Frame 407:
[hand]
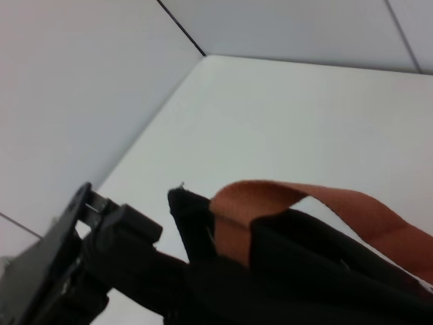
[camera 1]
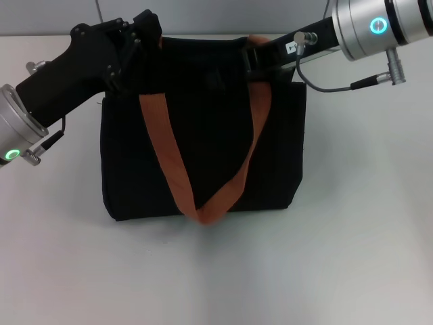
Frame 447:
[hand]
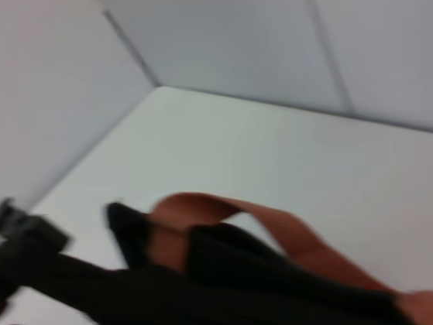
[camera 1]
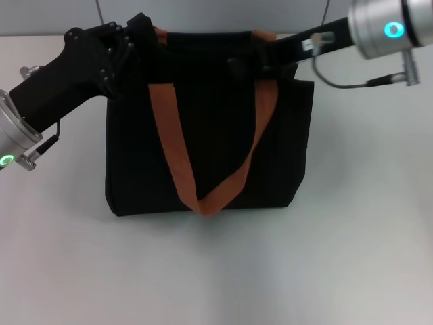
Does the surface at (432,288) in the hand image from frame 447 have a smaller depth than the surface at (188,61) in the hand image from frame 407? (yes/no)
Yes
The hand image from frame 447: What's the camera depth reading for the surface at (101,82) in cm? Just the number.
76.8
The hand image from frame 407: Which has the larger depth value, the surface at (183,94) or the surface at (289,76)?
surface at (183,94)
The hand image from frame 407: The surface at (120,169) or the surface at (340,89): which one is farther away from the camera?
surface at (120,169)
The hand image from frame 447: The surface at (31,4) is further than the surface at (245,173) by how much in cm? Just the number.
10.3
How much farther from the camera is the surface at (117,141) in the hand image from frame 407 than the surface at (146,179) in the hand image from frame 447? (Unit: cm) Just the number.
11.3
